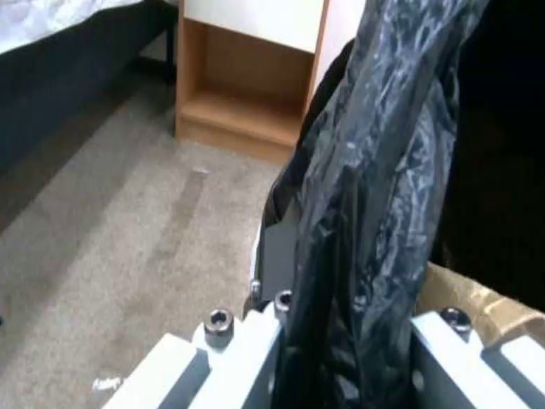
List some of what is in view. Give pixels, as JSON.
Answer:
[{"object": "black bag", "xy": [365, 199]}]

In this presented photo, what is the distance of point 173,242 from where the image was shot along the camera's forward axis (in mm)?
743

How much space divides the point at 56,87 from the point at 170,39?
798 millimetres

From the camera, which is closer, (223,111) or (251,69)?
(223,111)

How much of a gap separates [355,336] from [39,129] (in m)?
0.609

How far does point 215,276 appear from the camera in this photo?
697 mm

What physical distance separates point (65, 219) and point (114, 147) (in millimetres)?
271

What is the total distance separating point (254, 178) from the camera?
984 mm

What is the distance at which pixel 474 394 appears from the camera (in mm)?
65

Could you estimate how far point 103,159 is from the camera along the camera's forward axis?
3.006 feet

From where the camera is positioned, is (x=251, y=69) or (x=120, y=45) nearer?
(x=120, y=45)

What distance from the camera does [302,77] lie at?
1258mm

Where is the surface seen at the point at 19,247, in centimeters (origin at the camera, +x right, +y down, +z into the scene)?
(-47.8, 6.1, 65.4)

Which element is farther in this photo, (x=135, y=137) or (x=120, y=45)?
(x=135, y=137)

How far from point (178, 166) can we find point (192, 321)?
43.2cm

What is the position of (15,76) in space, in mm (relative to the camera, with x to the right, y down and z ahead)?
(-343, -128, 467)

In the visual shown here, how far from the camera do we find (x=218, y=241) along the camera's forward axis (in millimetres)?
774

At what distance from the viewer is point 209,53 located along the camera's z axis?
1.255 m
